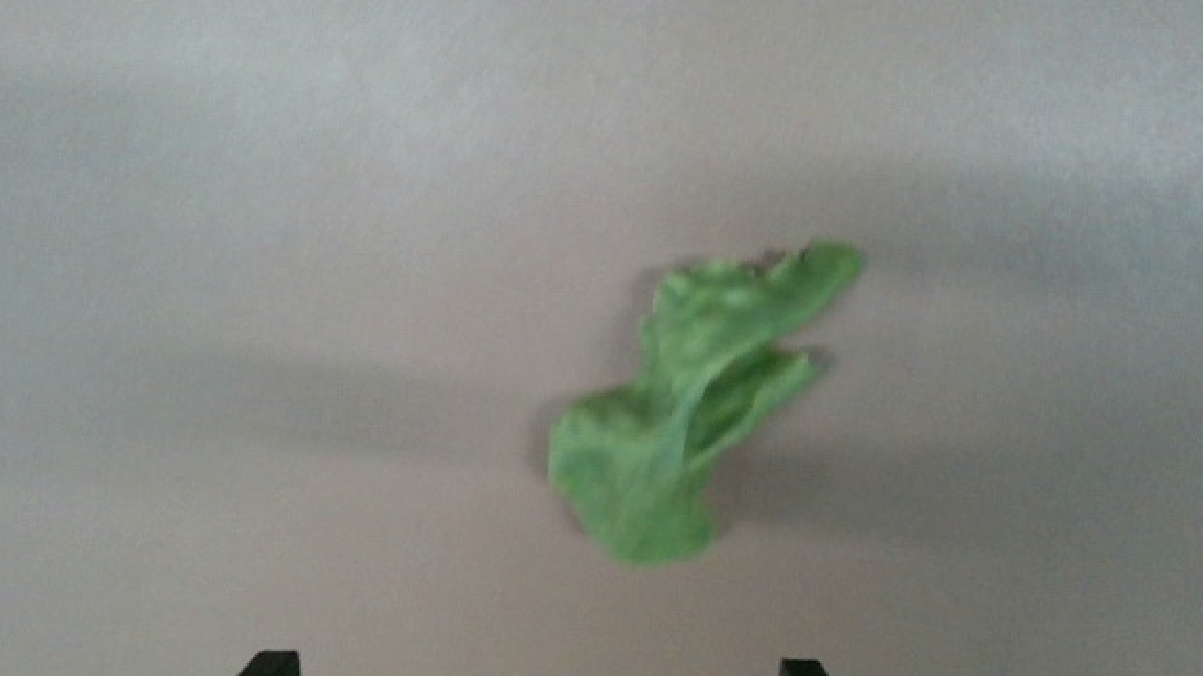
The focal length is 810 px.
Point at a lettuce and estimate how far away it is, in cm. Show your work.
Pixel: (697, 402)
Edges: (594, 539), (781, 254)
Size in the image = sqrt((781 - 594)**2 + (539 - 254)**2) = 341 px
Physical size ~ 12.0 cm
Distance from the camera = focal length * physical size / size in the image = 810 * 12.0 / 341 = 28.5 cm
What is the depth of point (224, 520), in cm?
32.5
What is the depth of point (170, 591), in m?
0.34
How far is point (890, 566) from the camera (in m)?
0.30
